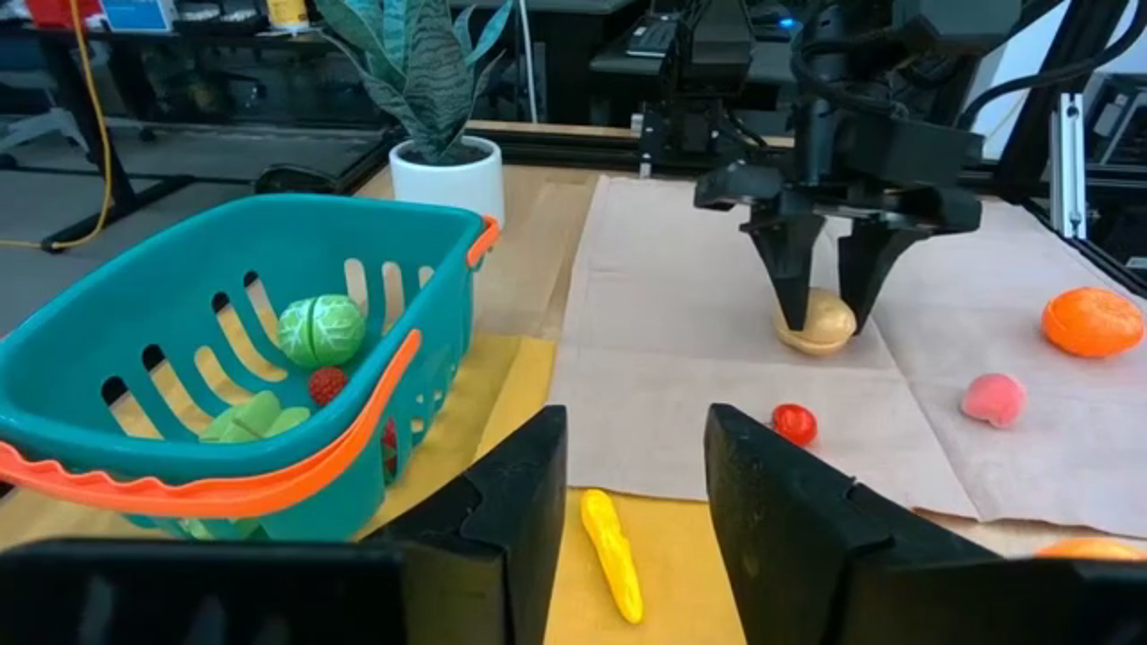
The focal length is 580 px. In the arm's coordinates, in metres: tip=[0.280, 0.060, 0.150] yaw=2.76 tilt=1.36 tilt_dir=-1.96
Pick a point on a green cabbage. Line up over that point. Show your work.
Green cabbage: pixel (323, 330)
Where the gripper would land: below the image
Error right in the image: about -0.163 m
Error up in the image: about 0.212 m
Image right, in the arm's axes = (cos(yaw), sin(yaw)) = (cos(2.76), sin(2.76)) = (-0.928, 0.372)
Image up, in the arm's axes = (-sin(yaw), cos(yaw)) = (-0.372, -0.928)
Move = error right * image right + error up * image up = -0.163 * (-0.928, 0.372) + 0.212 * (-0.372, -0.928) = (0.072, -0.257) m
Goal = tip + move = (0.280, 0.060) + (0.072, -0.257) = (0.352, -0.197) m
Length of the move = sqrt(0.072^2 + (-0.257)^2) = 0.267 m
Lined up already (within 0.02 m)? 0.267 >= 0.02, so no
